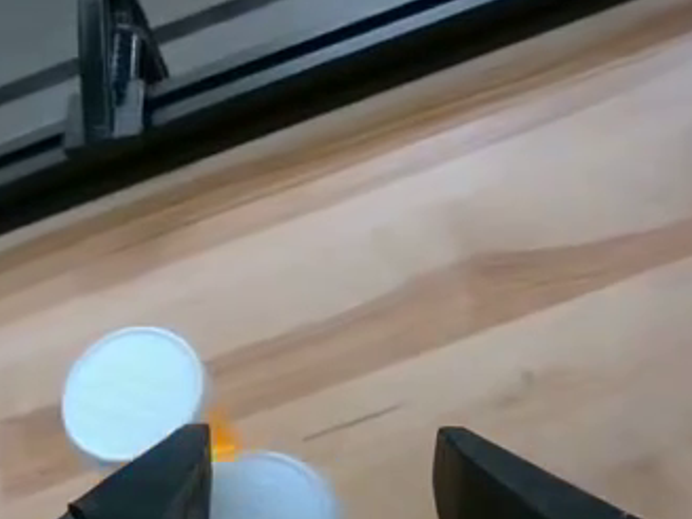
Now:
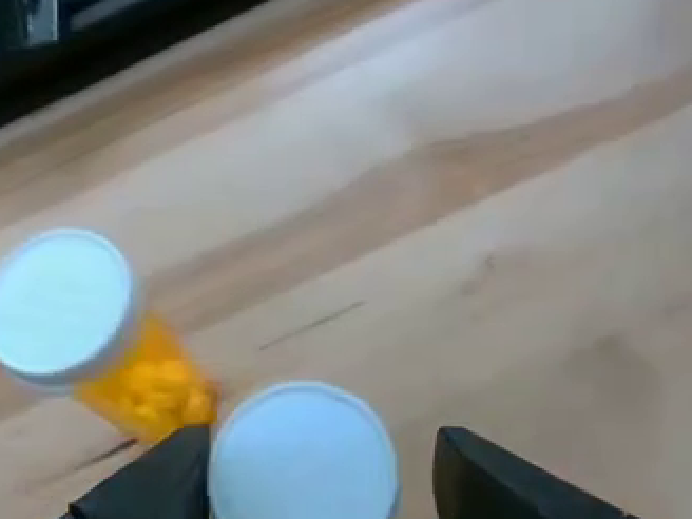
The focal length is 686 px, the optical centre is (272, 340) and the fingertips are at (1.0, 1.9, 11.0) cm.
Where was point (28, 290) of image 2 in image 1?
[106, 381]
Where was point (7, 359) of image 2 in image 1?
[83, 444]
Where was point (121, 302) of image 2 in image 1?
[193, 401]
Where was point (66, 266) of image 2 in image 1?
[142, 362]
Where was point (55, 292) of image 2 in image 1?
[132, 385]
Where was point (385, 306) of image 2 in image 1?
[427, 410]
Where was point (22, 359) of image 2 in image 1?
[97, 446]
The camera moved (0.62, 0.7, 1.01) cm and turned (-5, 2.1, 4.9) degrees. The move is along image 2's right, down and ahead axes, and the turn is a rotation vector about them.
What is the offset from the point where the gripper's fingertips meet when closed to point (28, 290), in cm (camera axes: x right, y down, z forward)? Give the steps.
Same point in image 1: (106, 381)
Lens distortion: small
Without the rotation = (106, 381) rotated by (5, -2.1, -4.9) degrees = (81, 336)
Disparity in x = 81 - 28 = 53 px
Pixels from centre = 81 - 272 = -191 px
Depth = (focal length * move right - pixels from centre * move ahead) / disparity = (686 * 0.62 - (-191) * 1.01) / 53 = (425.32 - (-192.91)) / 53 = 618.23 / 53 = 11.7 cm
Right of the camera = (x - centre x) * depth / focal length = (28 - 272) * 11.7 / 686 = -4.2 cm
Down from the camera = (y - centre y) * depth / focal length = (290 - 340) * 11.7 / 686 = -0.9 cm
Offset = (right, down, depth) - fingertips = (-4.2, -0.9, 11.7) - (1.0, 1.9, 11.0) = (-5.2, -2.8, 0.7) cm
Between the fingers? no
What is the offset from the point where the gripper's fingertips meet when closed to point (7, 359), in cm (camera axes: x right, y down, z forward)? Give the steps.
Same point in image 1: (83, 444)
Lens distortion: small
Without the rotation = (83, 444) rotated by (5, -2.1, -4.9) degrees = (65, 401)
Disparity in x = 65 - 7 = 58 px
Pixels from centre = 65 - 272 = -207 px
Depth = (focal length * move right - pixels from centre * move ahead) / disparity = (686 * 0.62 - (-207) * 1.01) / 58 = (425.32 - (-209.07)) / 58 = 634.39 / 58 = 10.9 cm
Right of the camera = (x - centre x) * depth / focal length = (7 - 272) * 10.9 / 686 = -4.2 cm
Down from the camera = (y - centre y) * depth / focal length = (359 - 340) * 10.9 / 686 = 0.3 cm
Offset = (right, down, depth) - fingertips = (-4.2, 0.3, 10.9) - (1.0, 1.9, 11.0) = (-5.2, -1.6, -0.1) cm
Between the fingers? no
